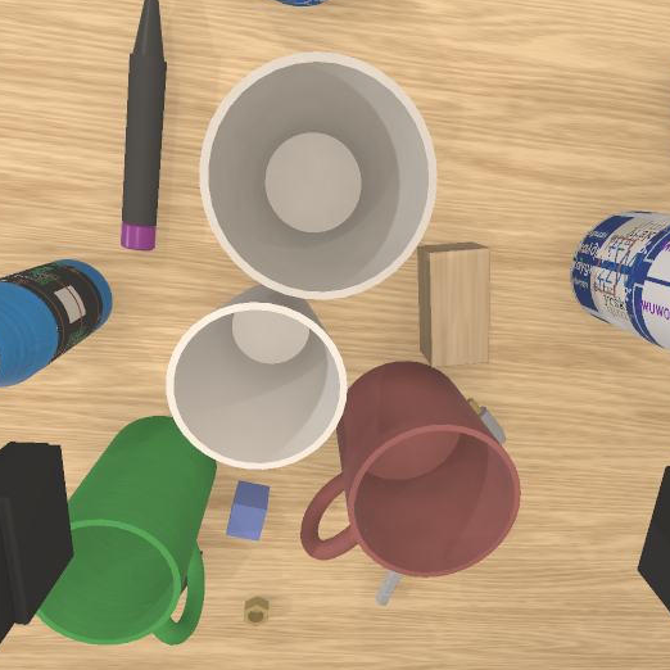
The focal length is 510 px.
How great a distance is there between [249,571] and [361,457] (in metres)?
0.17

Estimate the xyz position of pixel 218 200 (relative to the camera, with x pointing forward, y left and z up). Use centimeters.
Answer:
(18.8, 4.2, 4.9)

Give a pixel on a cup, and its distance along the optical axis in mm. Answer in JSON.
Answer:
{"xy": [257, 381], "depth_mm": 282}

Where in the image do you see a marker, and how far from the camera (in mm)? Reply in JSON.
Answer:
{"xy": [144, 127], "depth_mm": 254}

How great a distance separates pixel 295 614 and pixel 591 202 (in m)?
0.33

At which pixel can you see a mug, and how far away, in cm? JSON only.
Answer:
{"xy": [419, 479], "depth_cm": 33.0}

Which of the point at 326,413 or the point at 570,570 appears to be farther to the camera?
the point at 570,570

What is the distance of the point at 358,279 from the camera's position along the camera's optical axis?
0.642 ft

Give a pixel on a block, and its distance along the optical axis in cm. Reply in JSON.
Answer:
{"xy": [453, 303], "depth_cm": 27.4}

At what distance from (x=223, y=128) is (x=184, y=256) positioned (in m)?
0.12

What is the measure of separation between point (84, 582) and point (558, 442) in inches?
11.36

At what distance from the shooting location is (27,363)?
212mm

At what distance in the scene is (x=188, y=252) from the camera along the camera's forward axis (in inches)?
11.36

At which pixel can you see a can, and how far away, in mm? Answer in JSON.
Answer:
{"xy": [646, 277], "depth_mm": 235}

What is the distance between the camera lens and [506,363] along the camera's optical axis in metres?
0.32

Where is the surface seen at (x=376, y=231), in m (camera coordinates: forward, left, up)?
(0.228, -0.019, 0.046)

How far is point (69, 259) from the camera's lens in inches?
11.17

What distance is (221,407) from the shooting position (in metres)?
0.24

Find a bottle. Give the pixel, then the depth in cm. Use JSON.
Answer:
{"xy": [40, 317], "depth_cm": 21.6}

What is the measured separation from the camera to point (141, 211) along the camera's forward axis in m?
0.27

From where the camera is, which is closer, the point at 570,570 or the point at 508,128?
the point at 508,128

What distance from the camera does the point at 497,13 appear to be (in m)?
0.26
